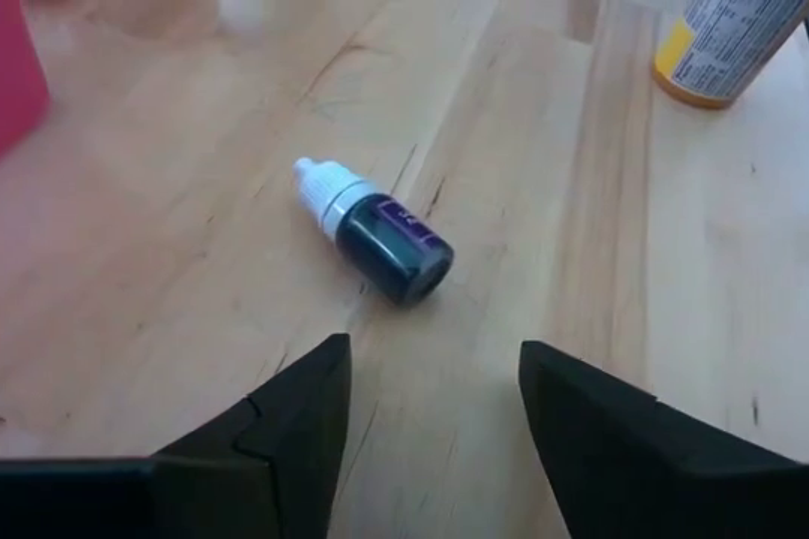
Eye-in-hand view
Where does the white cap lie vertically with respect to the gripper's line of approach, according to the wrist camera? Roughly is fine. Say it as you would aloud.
up three centimetres
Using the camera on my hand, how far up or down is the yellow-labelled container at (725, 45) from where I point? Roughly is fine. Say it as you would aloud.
up seven centimetres
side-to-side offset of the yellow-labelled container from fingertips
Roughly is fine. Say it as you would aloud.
right eleven centimetres
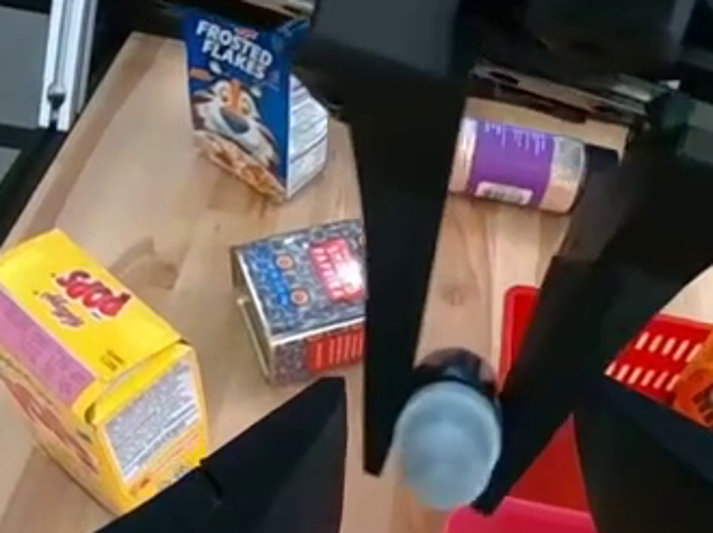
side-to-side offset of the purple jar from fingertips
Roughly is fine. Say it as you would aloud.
right five centimetres
